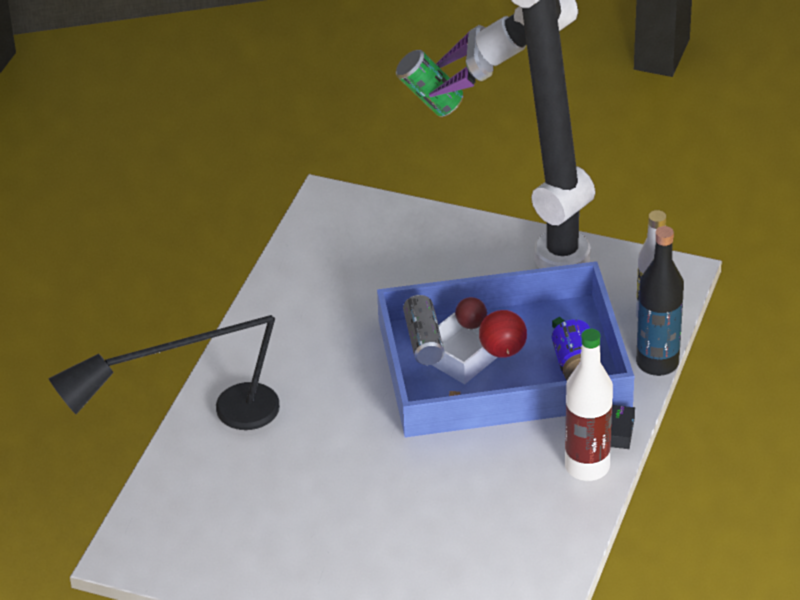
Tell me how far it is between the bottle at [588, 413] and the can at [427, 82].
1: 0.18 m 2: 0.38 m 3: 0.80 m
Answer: 3
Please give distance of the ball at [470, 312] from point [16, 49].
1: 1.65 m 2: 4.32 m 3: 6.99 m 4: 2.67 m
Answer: 4
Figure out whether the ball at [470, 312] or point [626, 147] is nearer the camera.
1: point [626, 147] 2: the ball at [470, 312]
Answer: 2
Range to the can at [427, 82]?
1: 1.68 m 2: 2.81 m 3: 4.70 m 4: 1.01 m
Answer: 3
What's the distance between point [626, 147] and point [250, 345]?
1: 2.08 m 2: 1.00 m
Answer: 1
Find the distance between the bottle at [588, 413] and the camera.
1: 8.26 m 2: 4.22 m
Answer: 2
